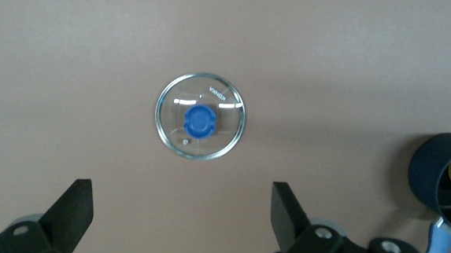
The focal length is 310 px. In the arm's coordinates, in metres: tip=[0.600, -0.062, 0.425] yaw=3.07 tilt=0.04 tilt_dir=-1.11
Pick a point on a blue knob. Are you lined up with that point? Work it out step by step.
Blue knob: pixel (200, 123)
Spot straight below the gripper: (200, 106)
Offset right in the picture ≈ 0.000 m
Offset up in the picture ≈ -0.029 m
Picture right, in the arm's axes = (cos(yaw), sin(yaw)) = (cos(3.07), sin(3.07)) = (-0.997, 0.072)
Picture up, in the arm's axes = (-sin(yaw), cos(yaw)) = (-0.072, -0.997)
Move = offset right × picture right + offset up × picture up = 0.000 × (-0.997, 0.072) + (-0.029) × (-0.072, -0.997) = (0.002, 0.029) m
Goal = tip + move = (0.600, -0.062) + (0.002, 0.029) = (0.602, -0.033) m
Length of the move = √(0.002² + 0.029²) = 0.029 m
Lined up (within 0.02 m)? 0.029 ≥ 0.02, so no
